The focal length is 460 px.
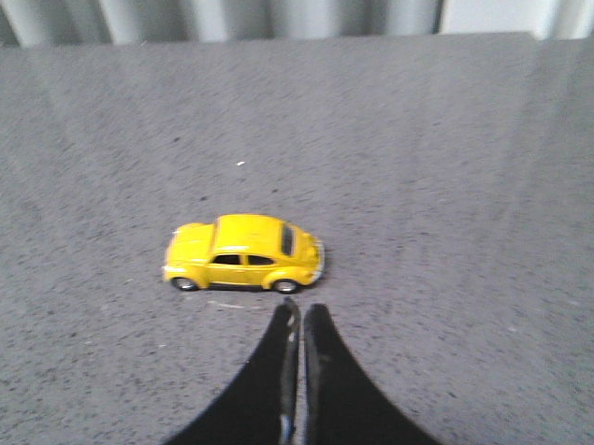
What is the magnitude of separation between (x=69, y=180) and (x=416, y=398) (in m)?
0.331

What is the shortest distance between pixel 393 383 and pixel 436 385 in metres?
0.025

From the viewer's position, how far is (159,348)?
0.293m

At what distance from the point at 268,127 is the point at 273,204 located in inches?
4.21

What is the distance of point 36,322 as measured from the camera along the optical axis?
0.309 meters

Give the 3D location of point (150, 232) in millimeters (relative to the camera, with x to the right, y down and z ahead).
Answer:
(-115, 8, 360)

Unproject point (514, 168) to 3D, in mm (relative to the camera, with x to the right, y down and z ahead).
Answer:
(186, -46, 392)

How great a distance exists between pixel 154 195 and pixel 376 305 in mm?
206

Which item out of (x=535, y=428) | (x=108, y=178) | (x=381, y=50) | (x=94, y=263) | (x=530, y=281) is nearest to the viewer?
(x=535, y=428)

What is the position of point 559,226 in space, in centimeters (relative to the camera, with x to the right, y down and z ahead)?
(19.8, 0.3, 34.7)

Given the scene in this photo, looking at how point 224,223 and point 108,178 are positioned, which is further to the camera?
point 108,178

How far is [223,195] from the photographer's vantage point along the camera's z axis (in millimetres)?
384

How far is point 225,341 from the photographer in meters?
0.294

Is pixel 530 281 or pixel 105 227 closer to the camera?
pixel 530 281

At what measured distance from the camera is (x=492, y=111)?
1.475ft

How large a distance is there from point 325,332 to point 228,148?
1.152 ft

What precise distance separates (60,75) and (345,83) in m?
0.329

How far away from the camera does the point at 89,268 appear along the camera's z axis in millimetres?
338

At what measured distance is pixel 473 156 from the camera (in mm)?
406

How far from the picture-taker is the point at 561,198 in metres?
0.367

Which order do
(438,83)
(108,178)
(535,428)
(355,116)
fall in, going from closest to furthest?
(535,428) → (108,178) → (355,116) → (438,83)

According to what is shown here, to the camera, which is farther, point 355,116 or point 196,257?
point 355,116

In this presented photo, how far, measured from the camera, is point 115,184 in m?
0.399
